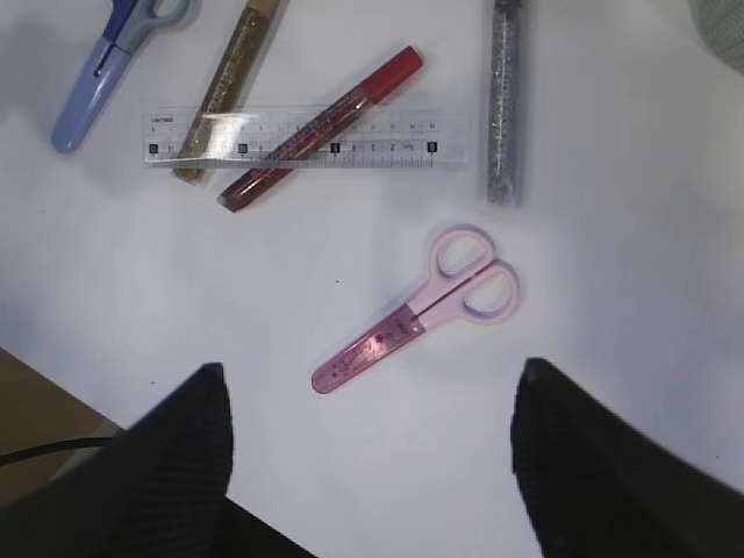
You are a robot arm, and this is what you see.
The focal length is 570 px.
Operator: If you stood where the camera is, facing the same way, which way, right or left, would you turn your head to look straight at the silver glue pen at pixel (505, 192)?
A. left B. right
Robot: B. right
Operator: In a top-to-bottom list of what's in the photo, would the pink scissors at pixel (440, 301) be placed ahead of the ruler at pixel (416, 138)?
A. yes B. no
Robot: B. no
